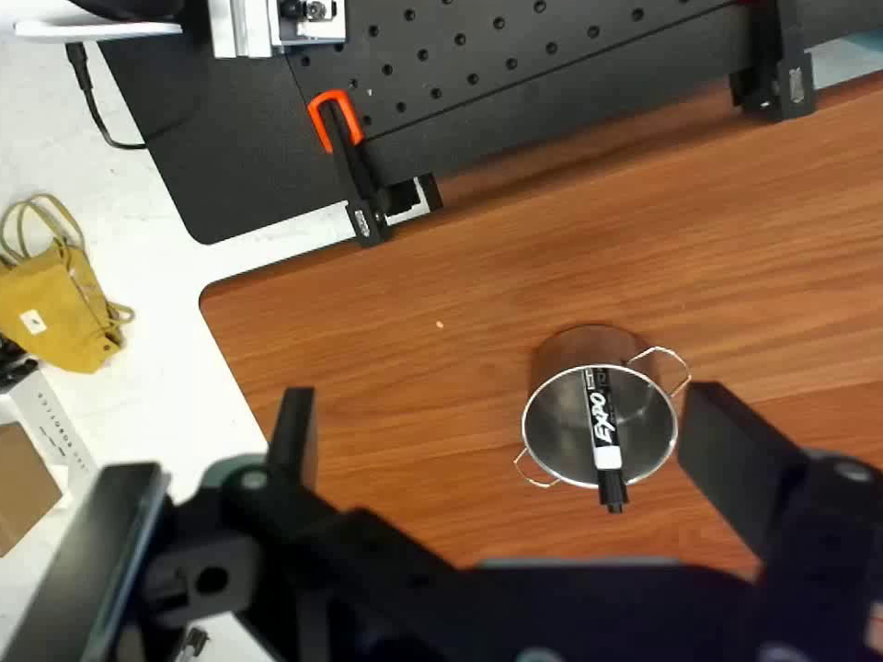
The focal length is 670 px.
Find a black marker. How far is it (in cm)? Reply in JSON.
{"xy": [602, 419], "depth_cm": 44.4}
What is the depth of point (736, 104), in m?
0.430
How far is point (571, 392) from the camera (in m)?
0.502
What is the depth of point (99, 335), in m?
1.991
